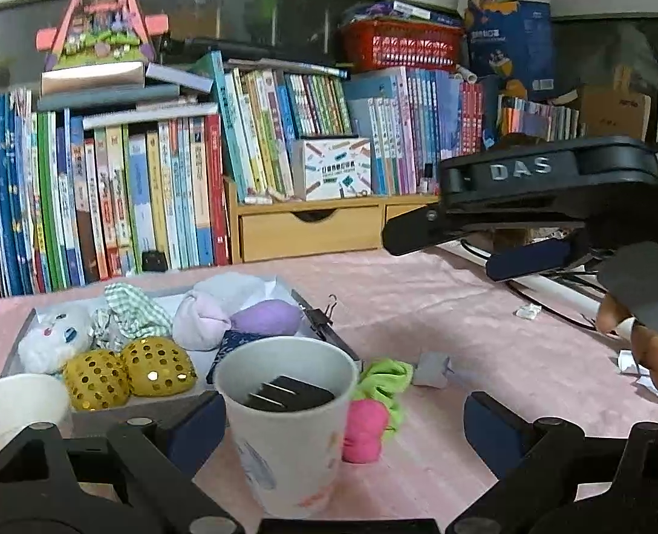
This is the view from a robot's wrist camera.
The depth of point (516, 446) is 3.8 in.
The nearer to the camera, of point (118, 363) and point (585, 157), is point (585, 157).
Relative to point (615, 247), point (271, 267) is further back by 19.4 in.
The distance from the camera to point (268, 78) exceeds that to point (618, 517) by 24.7 in.
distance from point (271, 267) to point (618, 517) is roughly 24.4 in
